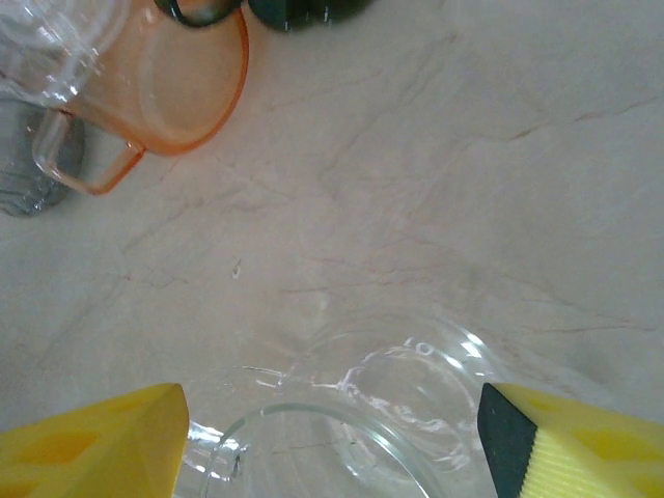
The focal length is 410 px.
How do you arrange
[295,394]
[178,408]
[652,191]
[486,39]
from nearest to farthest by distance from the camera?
1. [178,408]
2. [652,191]
3. [486,39]
4. [295,394]

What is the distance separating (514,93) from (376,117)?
61 mm

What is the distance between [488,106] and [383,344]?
11.8cm

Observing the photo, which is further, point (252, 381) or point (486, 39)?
point (252, 381)

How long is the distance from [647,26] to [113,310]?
320 millimetres

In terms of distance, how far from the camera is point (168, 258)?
0.26 metres

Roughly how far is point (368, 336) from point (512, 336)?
0.07m

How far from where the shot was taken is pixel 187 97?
246mm

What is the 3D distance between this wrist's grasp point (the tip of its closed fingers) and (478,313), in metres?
0.11

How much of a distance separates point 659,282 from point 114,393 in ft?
1.02

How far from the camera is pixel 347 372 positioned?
20.5cm

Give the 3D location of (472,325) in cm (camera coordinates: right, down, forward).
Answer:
(6.4, 3.3, 18.0)

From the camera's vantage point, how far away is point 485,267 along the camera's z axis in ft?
0.58

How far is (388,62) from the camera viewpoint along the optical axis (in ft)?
0.64

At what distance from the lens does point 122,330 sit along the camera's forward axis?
0.896 ft

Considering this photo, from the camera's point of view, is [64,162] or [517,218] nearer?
[517,218]

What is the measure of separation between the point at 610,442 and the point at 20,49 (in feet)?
0.72

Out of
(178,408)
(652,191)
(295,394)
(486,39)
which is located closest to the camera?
(178,408)

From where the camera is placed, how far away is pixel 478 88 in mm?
177

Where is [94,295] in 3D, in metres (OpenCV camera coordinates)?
(-0.163, 0.031, 0.285)

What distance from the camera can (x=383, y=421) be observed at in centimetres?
19.7

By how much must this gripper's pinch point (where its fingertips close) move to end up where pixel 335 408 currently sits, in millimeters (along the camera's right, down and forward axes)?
(3, 46, 115)

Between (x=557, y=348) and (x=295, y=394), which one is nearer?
(x=557, y=348)

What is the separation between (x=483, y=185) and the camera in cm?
17.7

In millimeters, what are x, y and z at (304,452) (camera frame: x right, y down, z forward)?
(-12, 108, 216)

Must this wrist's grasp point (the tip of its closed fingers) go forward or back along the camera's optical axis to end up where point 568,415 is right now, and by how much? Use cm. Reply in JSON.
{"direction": "back", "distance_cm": 2.0}

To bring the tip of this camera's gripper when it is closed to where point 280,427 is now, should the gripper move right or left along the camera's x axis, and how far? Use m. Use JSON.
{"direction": "left", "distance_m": 0.027}
